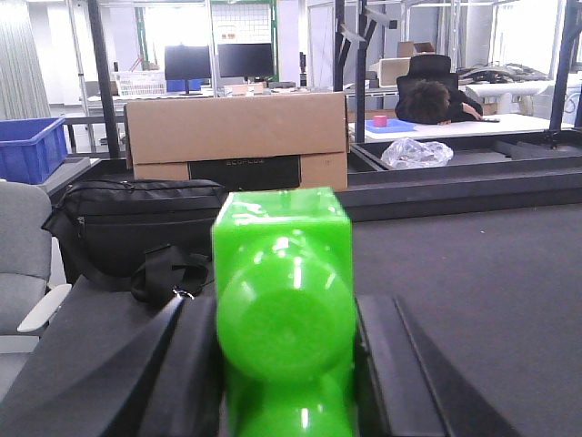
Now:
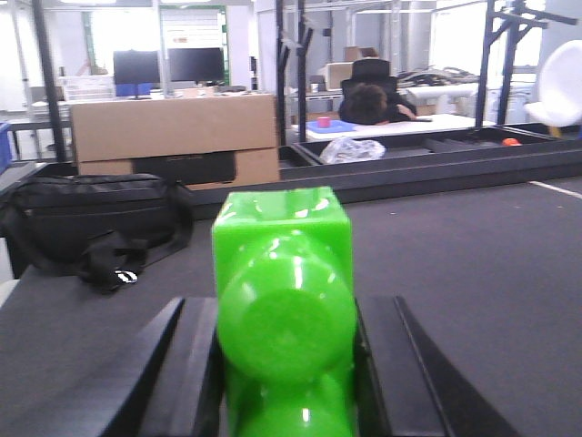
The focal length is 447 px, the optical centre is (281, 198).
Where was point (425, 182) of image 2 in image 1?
[514, 194]
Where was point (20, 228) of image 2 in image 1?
[72, 236]
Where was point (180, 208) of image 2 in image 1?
hidden
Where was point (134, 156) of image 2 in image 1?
[191, 159]
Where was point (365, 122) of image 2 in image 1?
[426, 121]
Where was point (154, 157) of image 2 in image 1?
[212, 161]
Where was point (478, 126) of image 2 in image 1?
[556, 128]
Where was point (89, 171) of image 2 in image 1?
[145, 175]
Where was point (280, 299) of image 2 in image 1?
moved
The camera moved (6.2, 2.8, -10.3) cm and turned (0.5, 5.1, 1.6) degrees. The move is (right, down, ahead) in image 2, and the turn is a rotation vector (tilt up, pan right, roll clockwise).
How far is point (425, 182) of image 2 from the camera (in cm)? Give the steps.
In image 1: (514, 194)
Lens distortion: small
Without the rotation = (514, 194) rotated by (-0.5, -5.1, -1.6) degrees = (465, 192)
Shift in x = 465 - 425 = 40 px
Pixels from centre = 465 - 281 = 184 px
Depth = (focal length * move right - pixels from centre * move ahead) / shift = (447 * 6.2 - 184 * (-10.3)) / 40 = (2771.4 - (-1895.2)) / 40 = 4666.6 / 40 = 116.7 cm
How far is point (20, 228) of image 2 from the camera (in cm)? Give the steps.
In image 1: (72, 236)
Lens distortion: small
Without the rotation = (72, 236) rotated by (-0.5, -5.1, -1.6) degrees = (22, 249)
Shift in y = 249 - 228 = 21 px
Pixels from centre = 249 - 198 = 51 px
Depth = (focal length * move down - pixels from centre * move ahead) / shift = (447 * 2.8 - 51 * (-10.3)) / 21 = (1251.6 - (-525.3)) / 21 = 1776.9 / 21 = 84.6 cm
